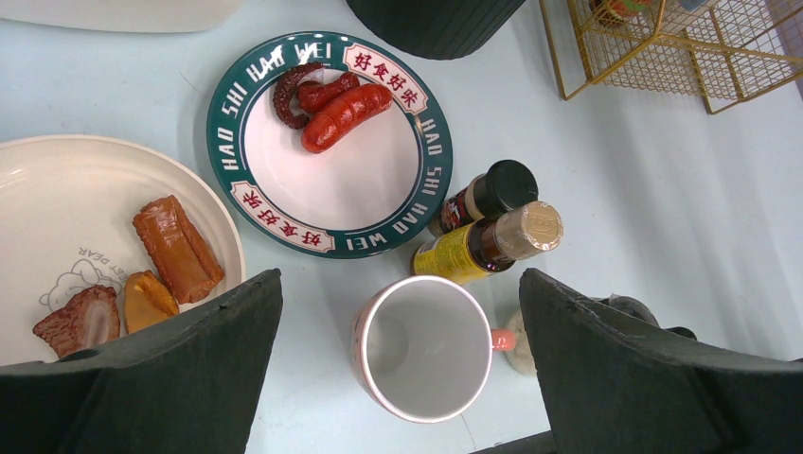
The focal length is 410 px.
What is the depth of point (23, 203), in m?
0.26
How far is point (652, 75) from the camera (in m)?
0.52
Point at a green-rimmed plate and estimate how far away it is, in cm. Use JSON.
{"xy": [341, 202], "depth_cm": 33.6}
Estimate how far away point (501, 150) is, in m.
0.41
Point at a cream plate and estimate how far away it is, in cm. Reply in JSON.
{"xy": [79, 180], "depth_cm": 27.4}
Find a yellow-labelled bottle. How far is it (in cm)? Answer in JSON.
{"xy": [477, 250], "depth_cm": 25.2}
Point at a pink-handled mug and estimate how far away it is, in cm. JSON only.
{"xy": [425, 340], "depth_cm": 29.8}
